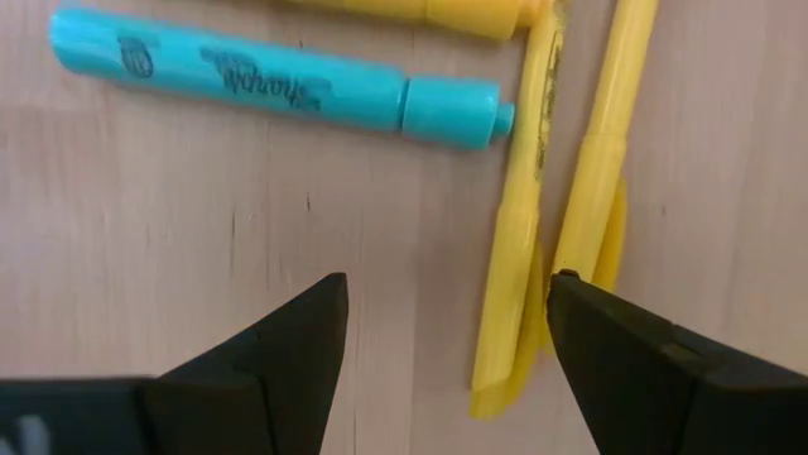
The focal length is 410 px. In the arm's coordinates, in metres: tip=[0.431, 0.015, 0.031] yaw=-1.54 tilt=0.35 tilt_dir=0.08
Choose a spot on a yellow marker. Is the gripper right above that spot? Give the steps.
Yellow marker: pixel (486, 18)
Going straight down, the gripper lands at: (436, 288)
Error right in the picture ≈ 0.011 m
Error up in the picture ≈ 0.073 m
Picture right, in the arm's axes = (cos(yaw), sin(yaw)) = (cos(-1.54), sin(-1.54)) = (0.031, -1.000)
Picture up, in the arm's axes = (-sin(yaw), cos(yaw)) = (1.000, 0.031)
Move = error right * picture right + error up * picture up = 0.011 * (0.031, -1.000) + 0.073 * (1.000, 0.031) = (0.073, -0.009) m
Target = tip + move = (0.431, 0.015) + (0.073, -0.009) = (0.504, 0.006) m
Distance to move = sqrt(0.073^2 + (-0.009)^2) = 0.074 m
Lined up (within 0.02 m)? 0.074 >= 0.02, so no
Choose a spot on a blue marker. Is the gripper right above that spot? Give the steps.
Blue marker: pixel (124, 49)
Going straight down, the gripper lands at: (436, 288)
Error right in the picture ≈ -0.082 m
Error up in the picture ≈ 0.065 m
Picture right, in the arm's axes = (cos(yaw), sin(yaw)) = (cos(-1.54), sin(-1.54)) = (0.031, -1.000)
Picture up, in the arm's axes = (-sin(yaw), cos(yaw)) = (1.000, 0.031)
Move = error right * picture right + error up * picture up = -0.082 * (0.031, -1.000) + 0.065 * (1.000, 0.031) = (0.062, 0.084) m
Target = tip + move = (0.431, 0.015) + (0.062, 0.084) = (0.493, 0.099) m
Distance to move = sqrt(0.062^2 + 0.084^2) = 0.104 m
Lined up (within 0.02 m)? 0.104 >= 0.02, so no
